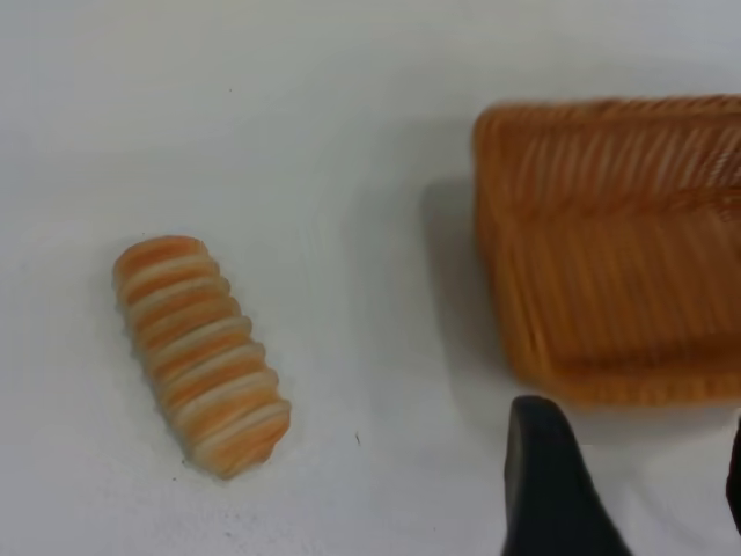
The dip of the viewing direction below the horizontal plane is 59°.
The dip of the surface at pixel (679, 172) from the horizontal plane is 68°.
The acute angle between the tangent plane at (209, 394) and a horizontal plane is 14°.
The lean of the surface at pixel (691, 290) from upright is 82°.
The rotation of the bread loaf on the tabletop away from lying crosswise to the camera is 61°.
